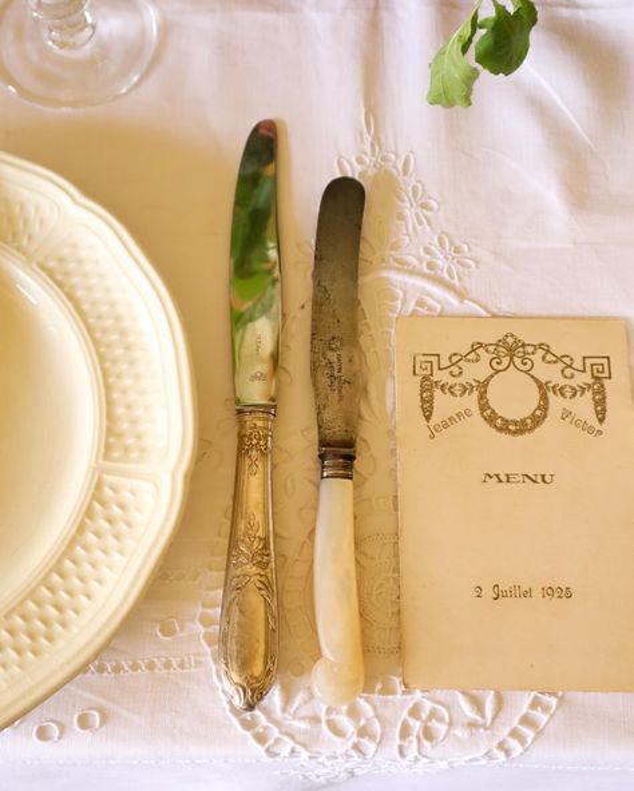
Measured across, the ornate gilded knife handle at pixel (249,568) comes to 1.9 centimeters.
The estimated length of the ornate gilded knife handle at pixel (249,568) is 12.4 centimeters.
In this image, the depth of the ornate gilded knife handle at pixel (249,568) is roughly 47.0 centimeters.
